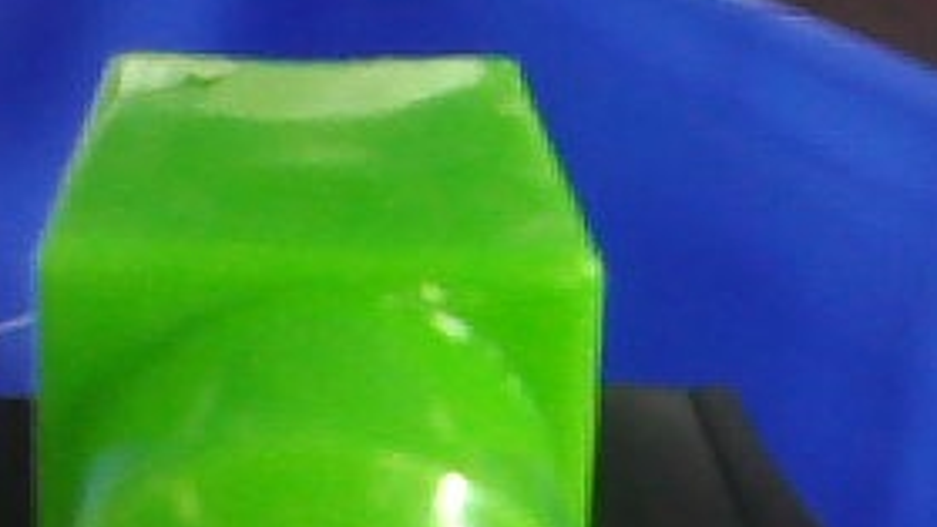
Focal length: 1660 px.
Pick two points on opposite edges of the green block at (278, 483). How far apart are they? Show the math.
Actual size: about 3.0 cm
Endpoints: (38, 483), (589, 483)
Size in the image = 589 - 38 = 551 px
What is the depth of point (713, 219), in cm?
47.9
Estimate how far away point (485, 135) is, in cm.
10.4
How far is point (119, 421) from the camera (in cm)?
8.7
